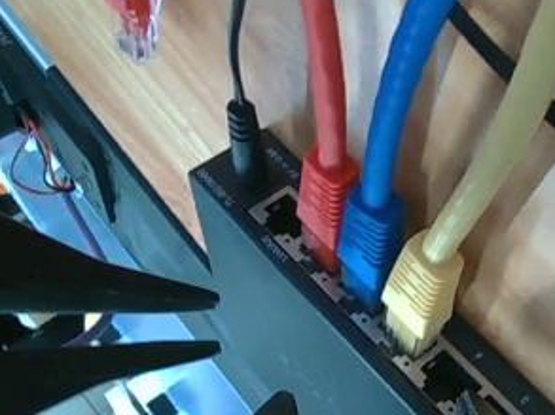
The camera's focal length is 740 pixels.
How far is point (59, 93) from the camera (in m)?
0.371
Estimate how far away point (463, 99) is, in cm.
12.6
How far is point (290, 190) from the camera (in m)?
0.189
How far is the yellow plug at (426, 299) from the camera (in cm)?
14.8
